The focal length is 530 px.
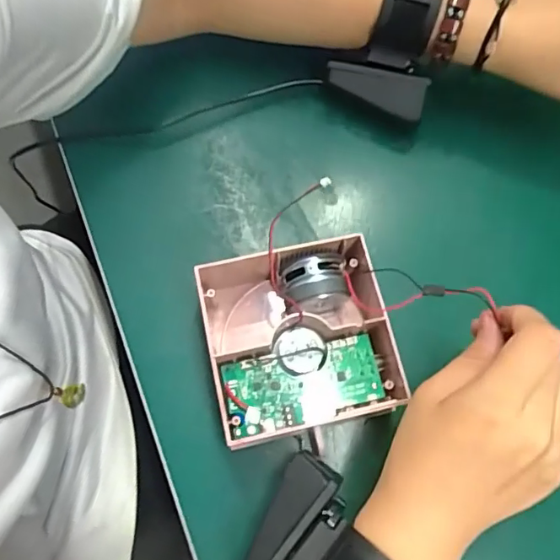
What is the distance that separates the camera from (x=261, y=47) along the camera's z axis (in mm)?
367

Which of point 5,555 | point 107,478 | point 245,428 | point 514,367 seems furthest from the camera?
point 107,478

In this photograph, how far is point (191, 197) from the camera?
36.2 centimetres

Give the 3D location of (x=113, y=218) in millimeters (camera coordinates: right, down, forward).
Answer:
(-114, -43, 361)

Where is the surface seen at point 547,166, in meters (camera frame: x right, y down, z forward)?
(0.191, -0.081, 0.375)

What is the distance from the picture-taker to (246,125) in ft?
1.231

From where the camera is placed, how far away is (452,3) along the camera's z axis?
311mm

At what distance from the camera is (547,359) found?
8.51 inches

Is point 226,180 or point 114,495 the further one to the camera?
point 114,495

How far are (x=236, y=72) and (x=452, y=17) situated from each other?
0.144 m

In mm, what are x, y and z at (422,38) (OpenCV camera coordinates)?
(88, -150, 327)

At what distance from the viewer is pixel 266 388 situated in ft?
0.962

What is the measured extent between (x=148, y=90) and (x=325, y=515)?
28.8 centimetres

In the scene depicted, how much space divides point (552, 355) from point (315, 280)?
128 millimetres

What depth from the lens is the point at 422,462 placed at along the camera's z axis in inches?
9.23

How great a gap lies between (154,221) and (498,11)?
0.250 meters

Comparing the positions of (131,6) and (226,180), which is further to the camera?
(226,180)

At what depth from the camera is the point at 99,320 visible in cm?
49.0

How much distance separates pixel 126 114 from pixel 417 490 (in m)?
0.294

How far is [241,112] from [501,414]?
263 millimetres

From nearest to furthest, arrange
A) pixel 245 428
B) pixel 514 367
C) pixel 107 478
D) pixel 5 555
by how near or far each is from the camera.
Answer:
pixel 514 367 → pixel 245 428 → pixel 5 555 → pixel 107 478

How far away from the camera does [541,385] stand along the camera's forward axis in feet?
0.709

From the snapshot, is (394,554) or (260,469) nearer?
(394,554)
